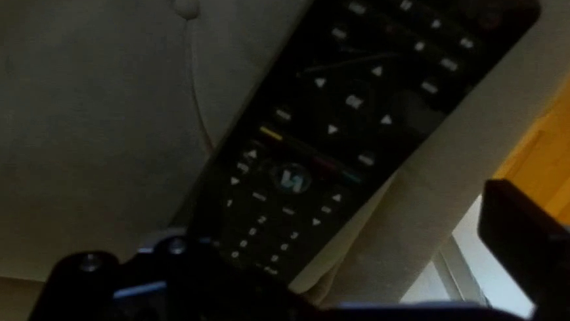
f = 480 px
For this image, determine the depth of the black remote control located at (x=326, y=93). No need to be exact. Tell me briefly.
Maybe 15 centimetres.
Depth to the surface at (x=71, y=239), please. No need to be exact. Tell me briefly.
Approximately 22 centimetres.
The surface at (x=19, y=302) — depth? No need to be exact. Tell me briefly.
Somewhere near 26 centimetres.
Can you tell how far the surface at (x=212, y=14) is from the camera? No need to be exact. Tell me briefly.
20 centimetres, roughly.
Is it the case that the surface at (x=100, y=77) lies farther from the camera than the surface at (x=501, y=221)? True or false?
true
